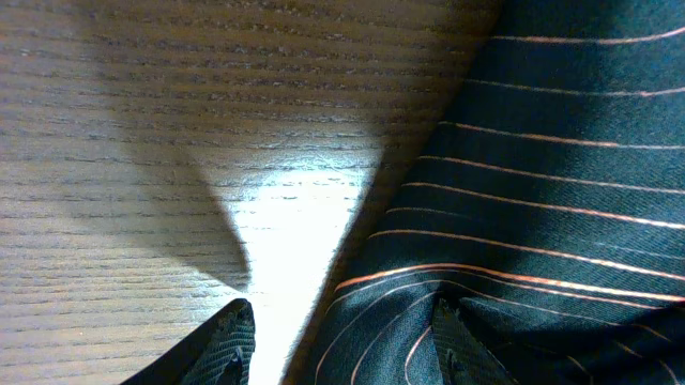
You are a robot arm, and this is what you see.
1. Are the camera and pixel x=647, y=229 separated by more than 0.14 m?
Nope
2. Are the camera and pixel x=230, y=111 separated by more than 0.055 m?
Yep
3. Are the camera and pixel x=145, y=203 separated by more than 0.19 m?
Nope
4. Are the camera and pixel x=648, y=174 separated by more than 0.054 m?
Yep
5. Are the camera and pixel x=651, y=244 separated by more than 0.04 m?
Yep
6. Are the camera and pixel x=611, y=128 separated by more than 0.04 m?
Yep
